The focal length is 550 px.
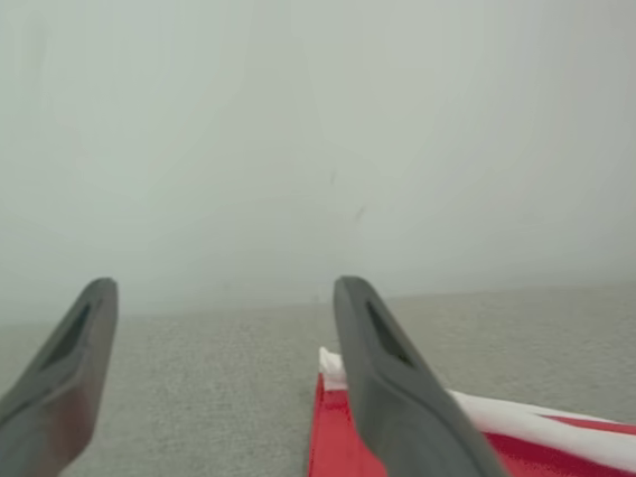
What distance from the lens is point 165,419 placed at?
0.222 meters

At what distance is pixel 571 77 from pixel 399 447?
502 mm

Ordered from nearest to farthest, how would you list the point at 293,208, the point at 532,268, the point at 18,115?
the point at 18,115 < the point at 293,208 < the point at 532,268

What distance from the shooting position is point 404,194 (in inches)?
19.58

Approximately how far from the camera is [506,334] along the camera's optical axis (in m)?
0.349

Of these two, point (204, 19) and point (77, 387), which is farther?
point (204, 19)

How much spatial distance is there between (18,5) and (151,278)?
0.741 ft

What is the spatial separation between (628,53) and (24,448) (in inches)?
22.68

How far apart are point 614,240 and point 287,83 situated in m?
0.394

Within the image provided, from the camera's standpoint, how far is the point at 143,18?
358 mm

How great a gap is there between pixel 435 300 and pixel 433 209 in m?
0.151

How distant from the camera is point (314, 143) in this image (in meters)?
0.445

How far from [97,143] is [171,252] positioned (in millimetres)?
108

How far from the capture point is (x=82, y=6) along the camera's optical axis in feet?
1.115

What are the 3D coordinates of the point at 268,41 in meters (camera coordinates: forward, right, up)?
(0.397, -0.037, 0.142)

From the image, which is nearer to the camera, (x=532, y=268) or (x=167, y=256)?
(x=167, y=256)

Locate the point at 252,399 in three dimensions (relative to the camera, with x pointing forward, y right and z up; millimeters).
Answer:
(244, -30, -72)

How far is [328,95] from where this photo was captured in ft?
1.419

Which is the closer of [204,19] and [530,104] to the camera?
[204,19]

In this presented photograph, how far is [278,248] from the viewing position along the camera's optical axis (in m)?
0.473

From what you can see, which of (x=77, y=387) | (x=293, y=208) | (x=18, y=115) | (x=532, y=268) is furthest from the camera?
(x=532, y=268)

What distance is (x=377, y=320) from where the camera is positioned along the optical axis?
9.7 cm

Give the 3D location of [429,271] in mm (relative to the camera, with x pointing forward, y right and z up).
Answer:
(545, 101, -32)
